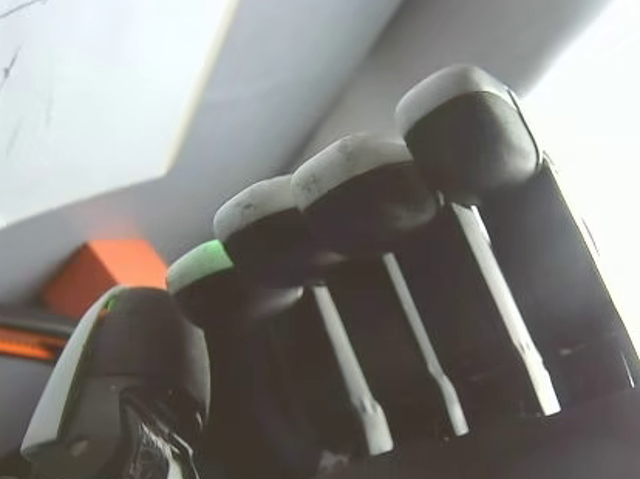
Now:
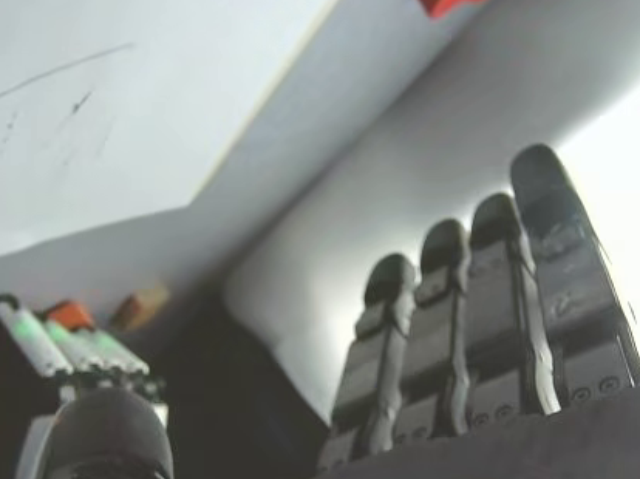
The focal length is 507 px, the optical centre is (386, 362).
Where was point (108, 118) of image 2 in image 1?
[46, 81]
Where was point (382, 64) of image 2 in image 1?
[346, 1]
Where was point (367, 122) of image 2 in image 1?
[346, 71]
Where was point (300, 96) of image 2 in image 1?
[260, 44]
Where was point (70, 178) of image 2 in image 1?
[25, 151]
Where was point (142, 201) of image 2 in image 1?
[114, 173]
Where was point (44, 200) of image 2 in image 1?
[4, 177]
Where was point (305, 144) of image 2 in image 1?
[280, 100]
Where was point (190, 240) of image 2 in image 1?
[182, 214]
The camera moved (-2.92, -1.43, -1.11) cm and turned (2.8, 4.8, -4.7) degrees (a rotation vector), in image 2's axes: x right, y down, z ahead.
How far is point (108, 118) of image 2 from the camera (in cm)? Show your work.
Same point in image 1: (46, 81)
Lens distortion: small
Corrected for the turn = (46, 81) rotated by (-2.8, -4.8, 4.7) degrees = (16, 68)
Parallax in x = 16 - 108 = -92 px
Pixels from centre = 16 - 386 = -370 px
Depth = (focal length * move right - pixels from centre * move ahead) / parallax = (507 * (-2.92) - (-370) * (-1.11)) / (-92) = (-1480.44 - 410.7) / (-92) = -1891.14 / (-92) = 20.6 cm
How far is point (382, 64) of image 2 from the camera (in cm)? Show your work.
Same point in image 1: (346, 1)
Lens distortion: small
Corrected for the turn = (346, 1) rotated by (-2.8, -4.8, 4.7) degrees = (333, 31)
Parallax in x = 333 - 382 = -49 px
Pixels from centre = 333 - 386 = -53 px
Depth = (focal length * move right - pixels from centre * move ahead) / parallax = (507 * (-2.92) - (-53) * (-1.11)) / (-49) = (-1480.44 - 58.83) / (-49) = -1539.27 / (-49) = 31.4 cm
